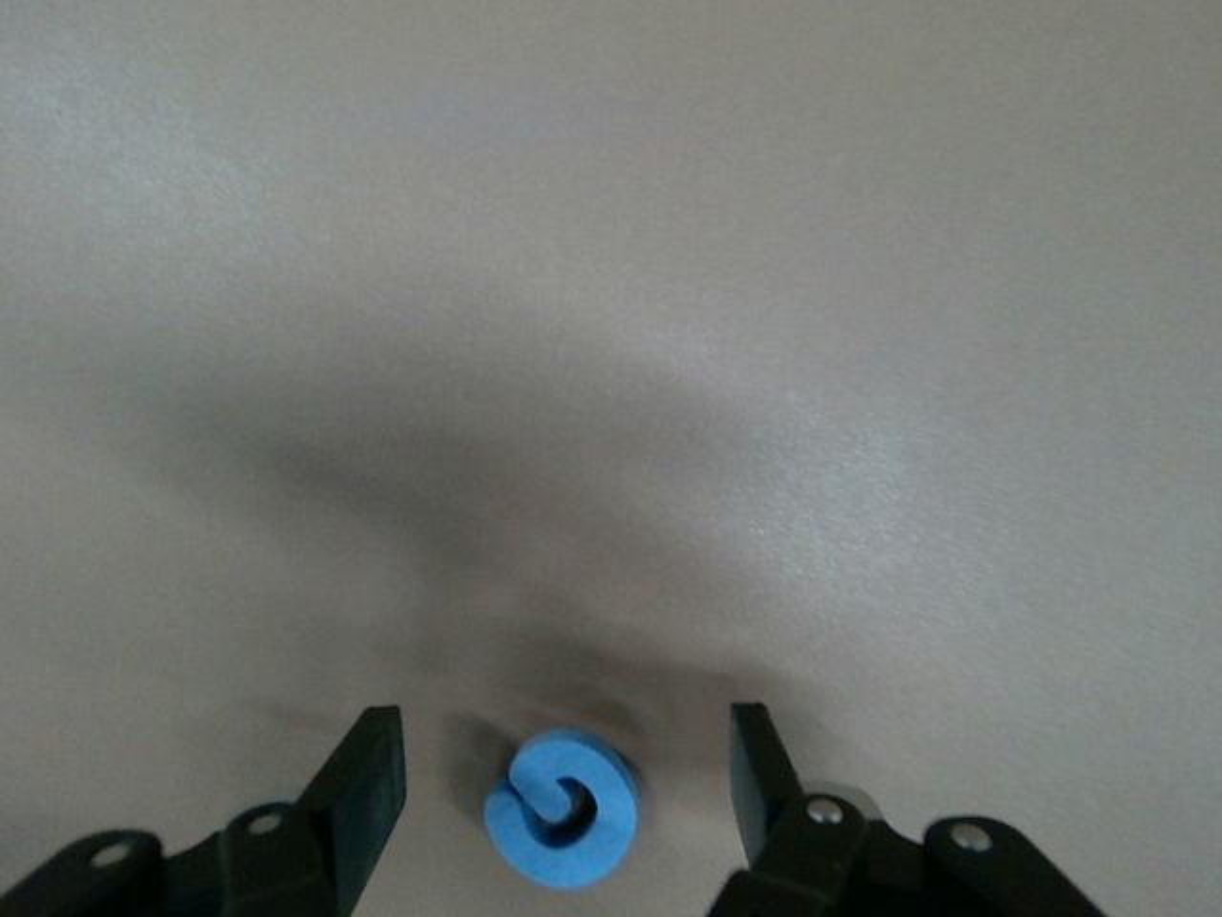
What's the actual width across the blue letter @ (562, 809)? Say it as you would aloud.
Three centimetres.

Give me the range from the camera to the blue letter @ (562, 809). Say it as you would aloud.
Sixteen centimetres.

